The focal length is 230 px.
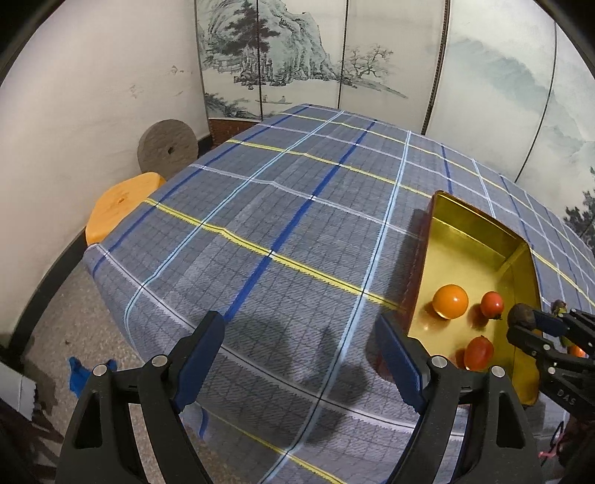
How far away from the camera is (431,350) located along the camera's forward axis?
0.17 meters

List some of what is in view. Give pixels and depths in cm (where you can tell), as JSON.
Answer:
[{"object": "round stone disc", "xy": [167, 149], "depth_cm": 122.1}, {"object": "tray", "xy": [472, 220], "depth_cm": 24.8}, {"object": "brown fruit", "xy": [520, 315]}, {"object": "orange stool", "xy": [119, 205], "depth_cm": 54.6}]

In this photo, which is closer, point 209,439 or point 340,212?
point 209,439

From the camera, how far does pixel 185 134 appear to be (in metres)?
1.29

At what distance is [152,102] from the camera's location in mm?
1006

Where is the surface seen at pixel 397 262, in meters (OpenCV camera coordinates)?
(0.111, 0.012, 0.239)

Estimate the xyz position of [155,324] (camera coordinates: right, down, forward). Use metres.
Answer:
(-0.138, 0.070, 0.182)

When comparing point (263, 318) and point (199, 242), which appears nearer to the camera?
point (263, 318)

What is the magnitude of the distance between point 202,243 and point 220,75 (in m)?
1.49

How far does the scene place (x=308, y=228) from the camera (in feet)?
0.88

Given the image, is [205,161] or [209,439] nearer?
[209,439]

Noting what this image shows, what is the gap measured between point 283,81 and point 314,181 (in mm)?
1108

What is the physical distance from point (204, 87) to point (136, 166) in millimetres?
733

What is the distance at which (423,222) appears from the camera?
0.915 ft

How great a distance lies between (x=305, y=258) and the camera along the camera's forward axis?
240 millimetres

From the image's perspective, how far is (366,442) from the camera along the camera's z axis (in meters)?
0.13

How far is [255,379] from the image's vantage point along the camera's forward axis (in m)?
0.16

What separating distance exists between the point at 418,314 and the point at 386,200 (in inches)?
6.96
